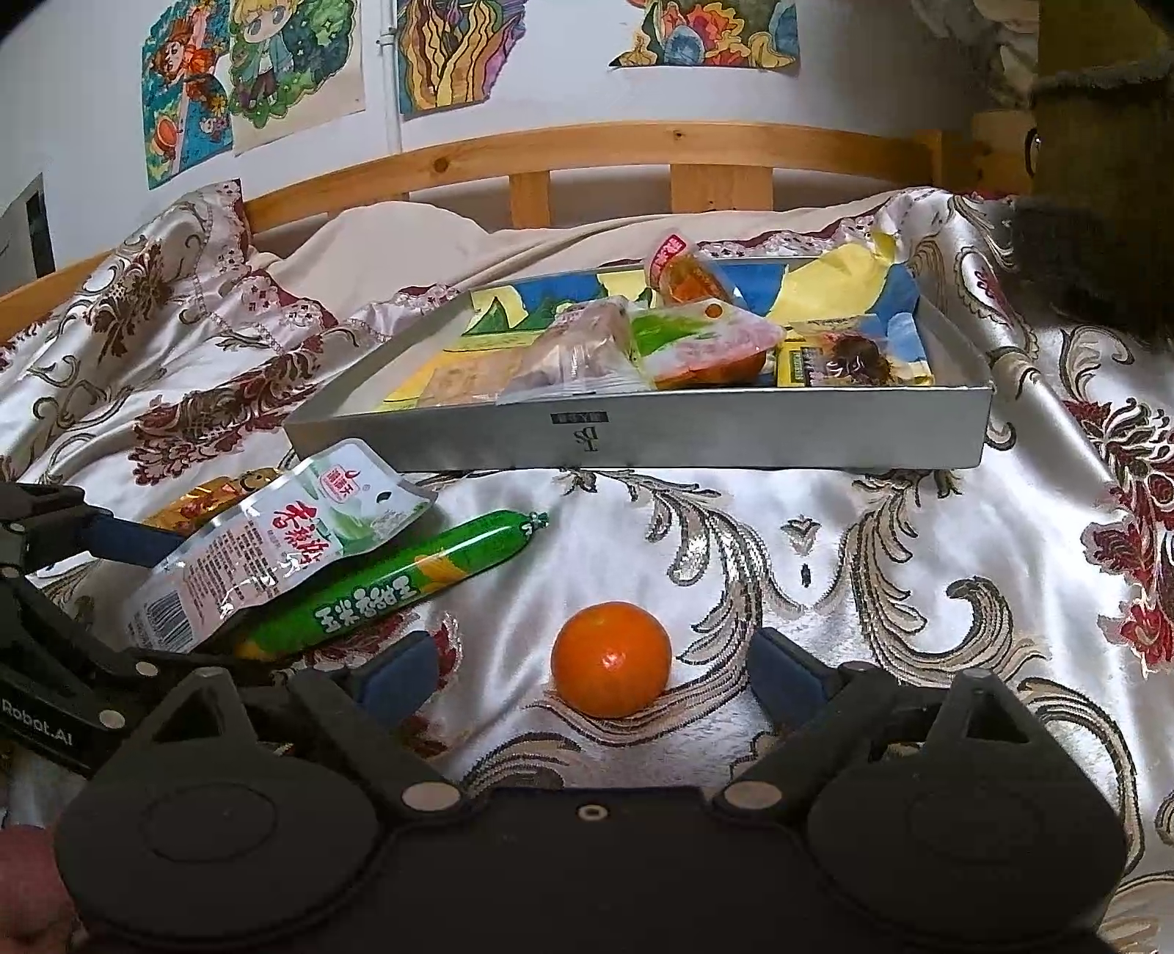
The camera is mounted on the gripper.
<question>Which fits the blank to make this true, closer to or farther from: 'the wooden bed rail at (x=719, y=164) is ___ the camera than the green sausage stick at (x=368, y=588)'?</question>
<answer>Farther from</answer>
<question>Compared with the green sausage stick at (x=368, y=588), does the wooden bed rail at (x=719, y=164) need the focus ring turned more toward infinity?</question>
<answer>Yes</answer>
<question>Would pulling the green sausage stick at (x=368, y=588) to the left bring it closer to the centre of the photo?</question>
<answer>No</answer>
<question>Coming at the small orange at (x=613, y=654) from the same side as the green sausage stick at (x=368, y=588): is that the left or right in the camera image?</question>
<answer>Left</answer>
